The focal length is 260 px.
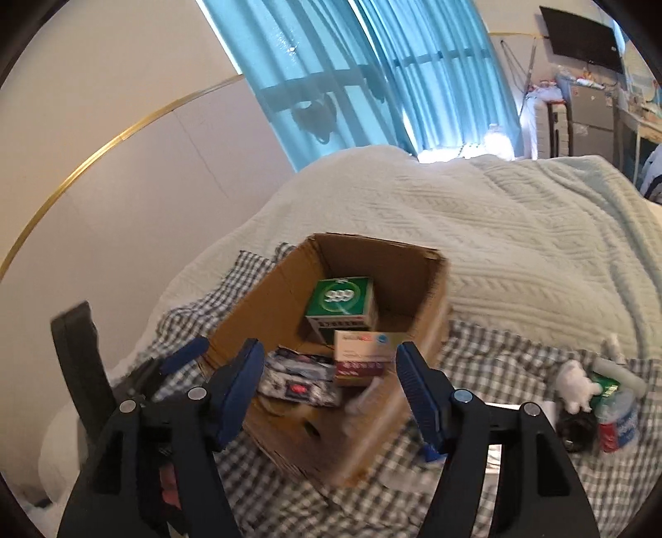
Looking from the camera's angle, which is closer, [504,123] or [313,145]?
[313,145]

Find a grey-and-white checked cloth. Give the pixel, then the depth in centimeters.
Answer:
[488,355], 29.0 centimeters

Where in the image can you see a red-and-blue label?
(618, 421)

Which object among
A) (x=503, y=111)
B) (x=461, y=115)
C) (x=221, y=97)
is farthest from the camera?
(x=461, y=115)

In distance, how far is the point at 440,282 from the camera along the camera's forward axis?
0.256 metres

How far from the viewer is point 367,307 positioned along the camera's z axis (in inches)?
13.74

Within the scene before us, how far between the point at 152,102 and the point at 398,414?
36.33 inches

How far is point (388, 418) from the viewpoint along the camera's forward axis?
0.212m

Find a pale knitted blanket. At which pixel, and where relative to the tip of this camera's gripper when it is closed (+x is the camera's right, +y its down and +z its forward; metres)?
(516, 231), offset (0.367, -0.127, 0.272)

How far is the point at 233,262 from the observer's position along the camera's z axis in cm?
58.3

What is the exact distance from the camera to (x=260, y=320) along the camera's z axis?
1.191 feet

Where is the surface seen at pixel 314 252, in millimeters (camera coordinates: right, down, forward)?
(-27, -40, 414)

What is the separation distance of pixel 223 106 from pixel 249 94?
128 millimetres

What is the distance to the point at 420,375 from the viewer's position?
89mm

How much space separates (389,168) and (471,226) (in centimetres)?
32.6

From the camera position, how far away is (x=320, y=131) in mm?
1146

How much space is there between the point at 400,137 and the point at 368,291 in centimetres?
191.0

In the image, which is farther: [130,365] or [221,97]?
[221,97]

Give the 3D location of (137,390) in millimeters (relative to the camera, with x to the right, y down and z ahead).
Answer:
(-156, 91, 146)

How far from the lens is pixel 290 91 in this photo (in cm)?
95.1

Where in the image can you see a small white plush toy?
[572,385]
